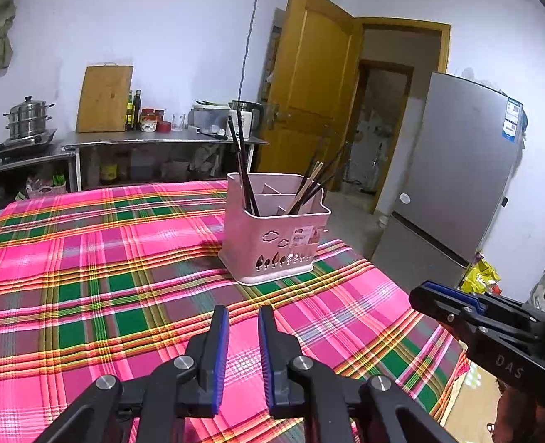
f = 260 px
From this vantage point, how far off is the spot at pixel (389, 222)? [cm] 123.4
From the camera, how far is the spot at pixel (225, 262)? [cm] 40.2
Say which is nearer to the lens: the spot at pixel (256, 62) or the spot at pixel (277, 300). spot at pixel (277, 300)
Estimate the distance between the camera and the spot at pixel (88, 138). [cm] 103.4
